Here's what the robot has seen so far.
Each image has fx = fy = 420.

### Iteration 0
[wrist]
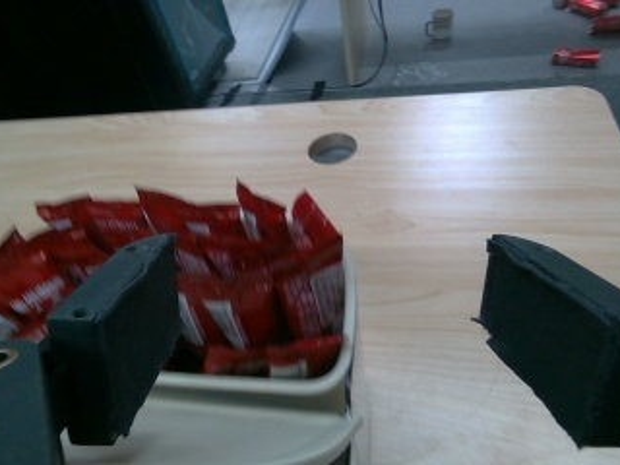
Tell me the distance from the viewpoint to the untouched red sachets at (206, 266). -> Its depth is about 0.156 m.

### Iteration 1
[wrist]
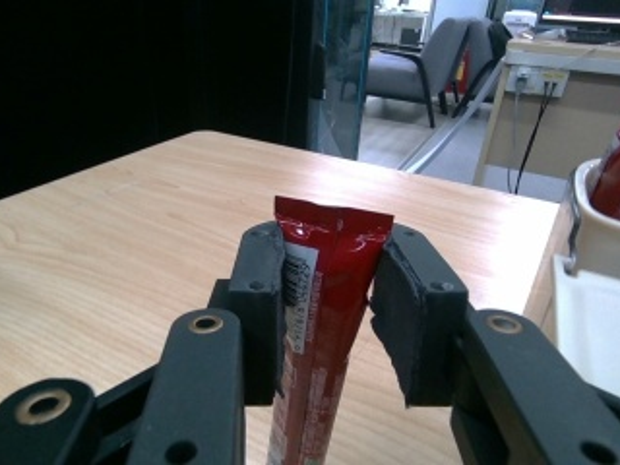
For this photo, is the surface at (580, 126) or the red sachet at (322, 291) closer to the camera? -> The red sachet at (322, 291).

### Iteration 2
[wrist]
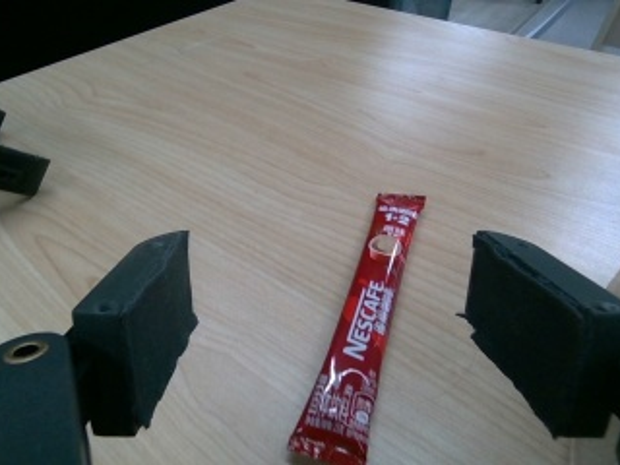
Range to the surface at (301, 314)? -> 0.192 m.
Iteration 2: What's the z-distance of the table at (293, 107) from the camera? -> It's 0.331 m away.
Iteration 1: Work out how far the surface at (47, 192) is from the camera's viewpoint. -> I'd say 0.431 m.
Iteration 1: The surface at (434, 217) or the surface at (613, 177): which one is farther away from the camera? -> The surface at (434, 217) is further.
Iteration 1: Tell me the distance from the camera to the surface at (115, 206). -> 0.413 m from the camera.
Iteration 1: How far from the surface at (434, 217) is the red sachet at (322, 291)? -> Roughly 0.354 m.
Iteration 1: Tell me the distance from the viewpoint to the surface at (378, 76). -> About 3.366 m from the camera.
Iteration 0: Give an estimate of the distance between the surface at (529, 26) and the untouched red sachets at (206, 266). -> I'd say 2.076 m.
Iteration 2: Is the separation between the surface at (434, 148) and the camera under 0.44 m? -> Yes
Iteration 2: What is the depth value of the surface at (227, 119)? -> Maybe 0.317 m.
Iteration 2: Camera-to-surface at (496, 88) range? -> That's 0.360 m.
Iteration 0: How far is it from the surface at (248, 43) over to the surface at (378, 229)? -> Best guess: 2.101 m.
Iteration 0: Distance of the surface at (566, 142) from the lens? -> The camera is 0.372 m from the surface at (566, 142).
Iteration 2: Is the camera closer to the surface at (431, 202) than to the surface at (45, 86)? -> Yes
